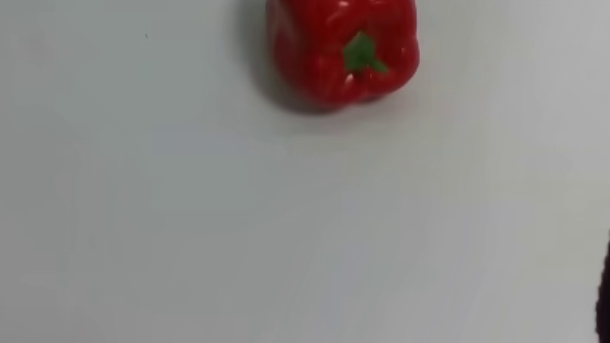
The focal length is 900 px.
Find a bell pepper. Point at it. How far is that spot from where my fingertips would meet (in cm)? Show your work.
Where the fingertips would meet: at (279, 273), depth ~ 12.0 cm
Bell pepper: at (343, 42), depth ~ 42.5 cm
Ahead = object depth - fingertip depth = 42.5 - 12.0 = 30.5 cm
Right of the fingertips ~ 4.3 cm
Down from the fingertips ~ -3.0 cm
Distance = sqrt(ahead**2 + right**2 + down**2) = sqrt(30.5**2 + 4.3**2 + (-3.0)**2) = 30.9 cm
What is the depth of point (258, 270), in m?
0.400
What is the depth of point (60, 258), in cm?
40.4
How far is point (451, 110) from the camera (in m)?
0.452
